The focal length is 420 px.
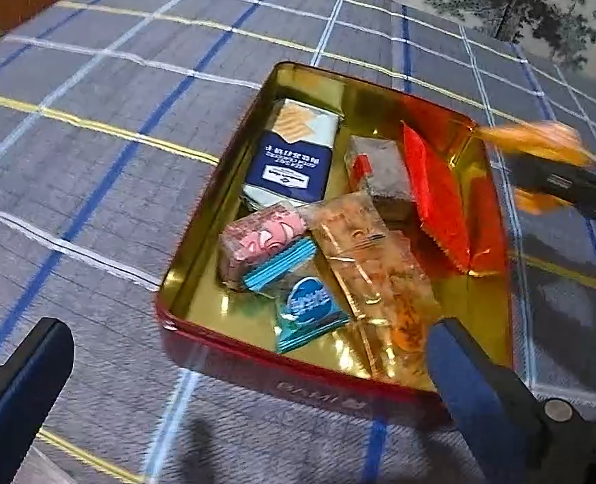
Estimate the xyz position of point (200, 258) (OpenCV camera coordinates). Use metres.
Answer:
(-0.056, 0.010, 0.238)

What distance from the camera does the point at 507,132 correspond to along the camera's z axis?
21.7cm

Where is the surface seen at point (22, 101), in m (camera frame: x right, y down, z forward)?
(-0.244, -0.122, 0.301)

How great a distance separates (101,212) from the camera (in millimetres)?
250

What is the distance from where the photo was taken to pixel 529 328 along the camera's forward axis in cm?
26.1

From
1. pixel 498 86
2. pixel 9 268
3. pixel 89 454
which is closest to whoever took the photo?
pixel 89 454

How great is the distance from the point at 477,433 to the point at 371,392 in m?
0.093

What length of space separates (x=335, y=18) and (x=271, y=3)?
0.090 m

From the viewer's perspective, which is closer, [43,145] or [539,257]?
[43,145]

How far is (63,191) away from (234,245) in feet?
0.448

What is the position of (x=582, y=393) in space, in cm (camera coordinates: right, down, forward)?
(20.4, 11.2, 23.5)

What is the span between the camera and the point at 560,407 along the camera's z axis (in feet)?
0.238

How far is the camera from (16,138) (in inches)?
10.75

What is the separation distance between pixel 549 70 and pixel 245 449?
2.369 ft

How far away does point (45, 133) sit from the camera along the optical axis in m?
0.281

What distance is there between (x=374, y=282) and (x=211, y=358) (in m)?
0.090

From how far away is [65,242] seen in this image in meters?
0.231

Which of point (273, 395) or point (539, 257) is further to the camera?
point (539, 257)

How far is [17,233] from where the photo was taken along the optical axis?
0.225 m

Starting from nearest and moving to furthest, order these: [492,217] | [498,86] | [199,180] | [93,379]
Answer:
[93,379] → [492,217] → [199,180] → [498,86]

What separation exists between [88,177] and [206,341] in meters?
0.166

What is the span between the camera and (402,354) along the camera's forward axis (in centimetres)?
20.4
